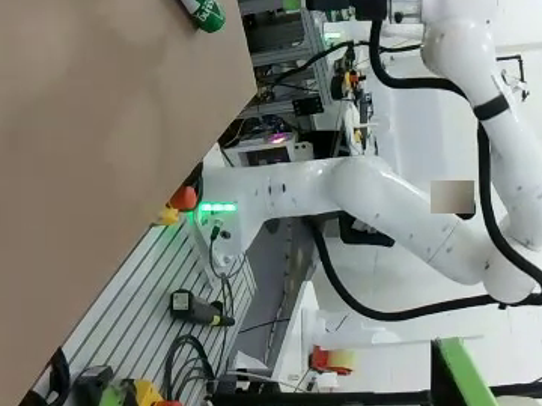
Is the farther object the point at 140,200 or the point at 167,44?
the point at 167,44

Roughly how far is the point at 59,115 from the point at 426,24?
546mm

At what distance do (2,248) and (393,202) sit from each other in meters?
0.806

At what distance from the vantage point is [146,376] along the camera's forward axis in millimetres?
927

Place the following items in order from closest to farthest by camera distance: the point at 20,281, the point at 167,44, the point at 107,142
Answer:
the point at 20,281
the point at 107,142
the point at 167,44

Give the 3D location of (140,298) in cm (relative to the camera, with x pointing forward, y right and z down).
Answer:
(94.1, -23.1, 17.0)

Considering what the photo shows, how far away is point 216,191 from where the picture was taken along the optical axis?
1288 millimetres

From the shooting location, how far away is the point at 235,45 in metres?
1.246

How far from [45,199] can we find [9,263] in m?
0.094

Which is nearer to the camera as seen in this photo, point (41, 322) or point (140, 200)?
point (41, 322)

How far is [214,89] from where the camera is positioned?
112.2cm

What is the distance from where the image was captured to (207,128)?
1.075 meters

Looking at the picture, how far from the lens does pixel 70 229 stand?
601mm

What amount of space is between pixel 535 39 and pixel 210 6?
3.218 metres

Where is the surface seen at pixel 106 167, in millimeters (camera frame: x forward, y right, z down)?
(693, -216, -47)

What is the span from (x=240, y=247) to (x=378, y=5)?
0.658 meters

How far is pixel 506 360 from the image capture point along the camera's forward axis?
249.5 cm

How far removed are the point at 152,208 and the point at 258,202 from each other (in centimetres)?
46.8

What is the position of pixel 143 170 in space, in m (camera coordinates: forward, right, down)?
(0.800, -0.190, -0.049)

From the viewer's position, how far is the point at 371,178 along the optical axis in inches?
44.78

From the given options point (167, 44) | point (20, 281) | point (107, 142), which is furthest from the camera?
point (167, 44)

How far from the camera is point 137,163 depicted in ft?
2.560
